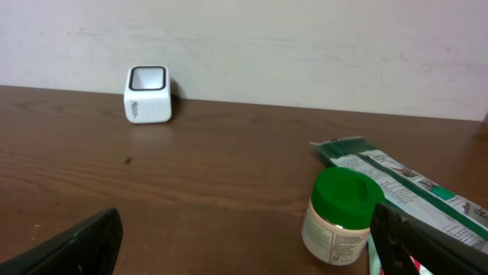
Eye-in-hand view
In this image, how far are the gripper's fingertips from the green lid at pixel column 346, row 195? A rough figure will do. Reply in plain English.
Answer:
Distance from the claw tips to the green lid at pixel column 346, row 195 is estimated at 0.17 m.
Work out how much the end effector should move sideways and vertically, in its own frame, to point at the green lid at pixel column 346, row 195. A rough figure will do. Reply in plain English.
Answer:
The sideways and vertical offset from the gripper's axis to the green lid at pixel column 346, row 195 is 0.10 m to the right and 0.08 m down.
